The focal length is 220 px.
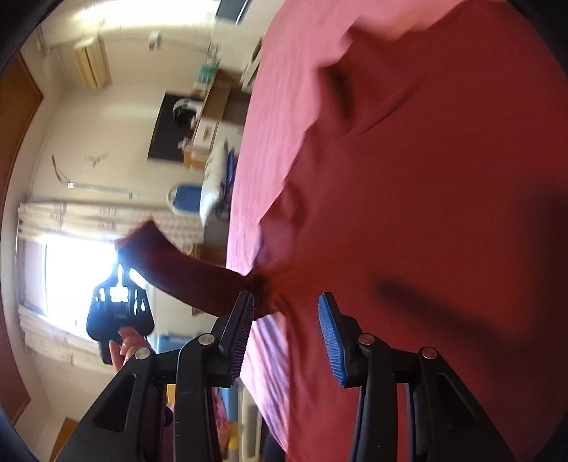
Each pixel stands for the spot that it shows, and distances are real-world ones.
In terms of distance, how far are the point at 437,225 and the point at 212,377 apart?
0.143 metres

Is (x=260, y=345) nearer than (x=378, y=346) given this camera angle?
No

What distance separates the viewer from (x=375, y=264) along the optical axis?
0.162 m

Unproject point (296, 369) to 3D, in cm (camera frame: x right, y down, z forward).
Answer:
(1.7, 17.5, 25.7)

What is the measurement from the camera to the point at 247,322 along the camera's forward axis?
0.098 metres

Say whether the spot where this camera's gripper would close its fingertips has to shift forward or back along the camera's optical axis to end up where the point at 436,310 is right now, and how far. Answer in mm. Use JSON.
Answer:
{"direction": "back", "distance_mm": 25}

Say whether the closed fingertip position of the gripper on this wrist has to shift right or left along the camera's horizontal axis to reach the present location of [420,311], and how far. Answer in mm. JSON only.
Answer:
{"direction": "right", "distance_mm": 86}

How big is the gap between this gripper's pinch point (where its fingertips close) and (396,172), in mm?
125

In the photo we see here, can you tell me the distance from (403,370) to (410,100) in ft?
0.626

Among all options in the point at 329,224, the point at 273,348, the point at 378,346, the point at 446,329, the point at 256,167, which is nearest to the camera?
the point at 378,346

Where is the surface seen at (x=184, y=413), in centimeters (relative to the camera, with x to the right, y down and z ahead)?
(-2.6, 4.6, 4.0)

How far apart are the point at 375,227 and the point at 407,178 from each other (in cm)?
4.8

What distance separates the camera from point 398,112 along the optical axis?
0.489 feet

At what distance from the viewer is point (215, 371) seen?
2.39 inches

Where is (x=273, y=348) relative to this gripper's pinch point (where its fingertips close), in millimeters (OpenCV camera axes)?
(-18, 139, 192)

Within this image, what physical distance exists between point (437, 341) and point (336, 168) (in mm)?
186

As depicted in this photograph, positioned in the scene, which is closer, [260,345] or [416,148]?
[416,148]

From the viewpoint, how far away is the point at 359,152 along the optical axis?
19.1cm

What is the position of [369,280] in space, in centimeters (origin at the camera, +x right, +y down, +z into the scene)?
(6.9, 3.3, 16.4)

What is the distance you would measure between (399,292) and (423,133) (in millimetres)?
116

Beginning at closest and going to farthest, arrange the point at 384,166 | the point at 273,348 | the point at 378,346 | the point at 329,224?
the point at 378,346 → the point at 384,166 → the point at 329,224 → the point at 273,348

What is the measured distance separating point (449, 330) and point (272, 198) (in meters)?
0.337

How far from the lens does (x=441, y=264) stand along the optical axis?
107 millimetres

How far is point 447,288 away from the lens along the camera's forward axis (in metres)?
0.101

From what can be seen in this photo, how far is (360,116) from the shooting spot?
0.191 meters

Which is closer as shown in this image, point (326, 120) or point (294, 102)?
point (326, 120)

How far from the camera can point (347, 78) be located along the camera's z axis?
213 millimetres
